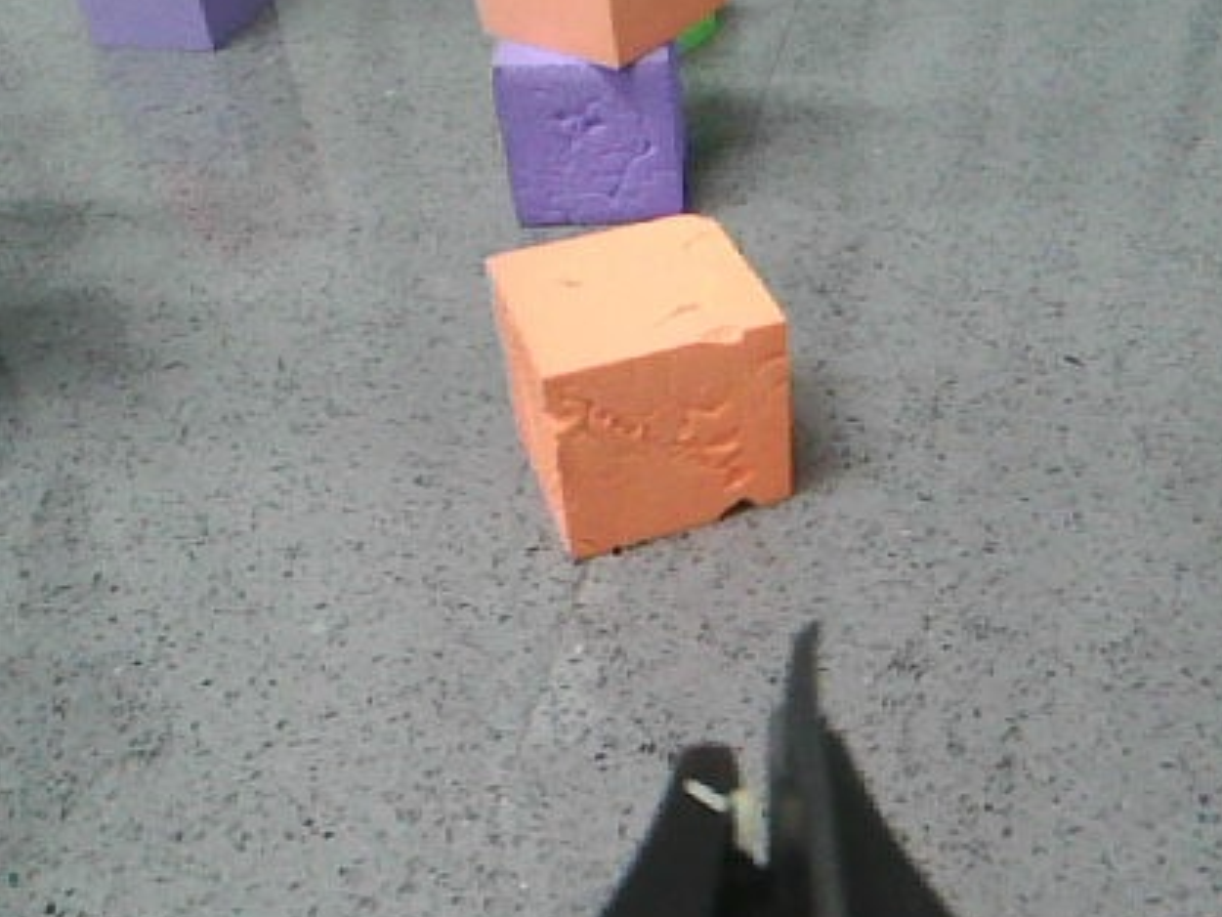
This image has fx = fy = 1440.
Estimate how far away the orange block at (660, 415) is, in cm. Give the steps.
Actual size ≈ 8.1 cm
Endpoints: (619, 227), (685, 524)
Size in the image = √((685 - 619)² + (524 - 227)²) = 304 px
Distance from the camera = focal length × actual size / size in the image = 1440 × 8.1 / 304 = 38.4 cm
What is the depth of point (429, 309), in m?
0.470
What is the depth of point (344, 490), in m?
0.401
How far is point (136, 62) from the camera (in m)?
0.631
